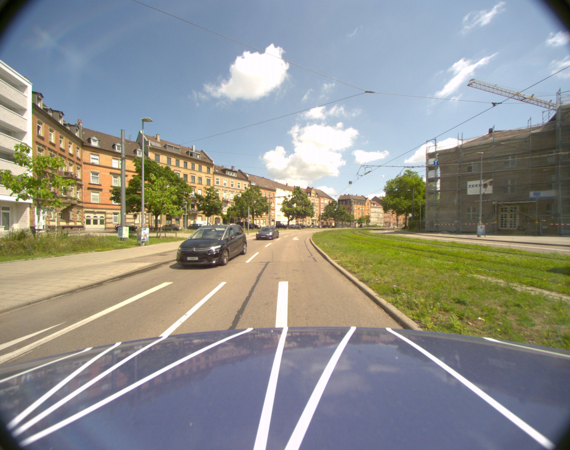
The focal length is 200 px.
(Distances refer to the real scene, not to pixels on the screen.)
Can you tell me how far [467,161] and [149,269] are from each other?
39.1 m

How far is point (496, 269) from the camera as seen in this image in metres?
6.60

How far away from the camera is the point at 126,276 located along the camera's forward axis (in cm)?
666

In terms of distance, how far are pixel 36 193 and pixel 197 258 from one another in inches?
375

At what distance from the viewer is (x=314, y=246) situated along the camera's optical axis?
46.3 feet

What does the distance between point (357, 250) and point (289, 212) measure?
150 ft

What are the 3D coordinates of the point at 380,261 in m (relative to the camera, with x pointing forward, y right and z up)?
(8.18, 3.84, -1.40)

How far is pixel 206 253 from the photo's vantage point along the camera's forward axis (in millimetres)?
7228

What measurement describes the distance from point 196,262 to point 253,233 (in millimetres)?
27433

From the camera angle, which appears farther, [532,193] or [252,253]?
[532,193]

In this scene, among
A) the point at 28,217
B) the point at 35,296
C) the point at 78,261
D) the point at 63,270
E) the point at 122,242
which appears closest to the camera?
the point at 35,296

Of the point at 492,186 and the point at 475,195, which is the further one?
the point at 475,195

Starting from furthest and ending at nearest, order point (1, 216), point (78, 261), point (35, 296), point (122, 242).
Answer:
point (1, 216) > point (122, 242) > point (78, 261) > point (35, 296)

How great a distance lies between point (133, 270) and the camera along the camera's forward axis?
24.5 feet

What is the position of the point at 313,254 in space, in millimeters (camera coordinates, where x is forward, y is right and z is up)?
(11185, 1520, -1518)

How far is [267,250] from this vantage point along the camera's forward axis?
1302 cm

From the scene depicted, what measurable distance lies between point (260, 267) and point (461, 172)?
1417 inches

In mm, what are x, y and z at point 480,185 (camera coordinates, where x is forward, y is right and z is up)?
(27339, 26510, 5658)

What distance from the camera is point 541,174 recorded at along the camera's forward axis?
25.1 m

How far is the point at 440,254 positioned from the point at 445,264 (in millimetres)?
2632

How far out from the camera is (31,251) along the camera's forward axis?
903cm

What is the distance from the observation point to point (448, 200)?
30690 mm

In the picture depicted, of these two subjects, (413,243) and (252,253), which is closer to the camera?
(252,253)
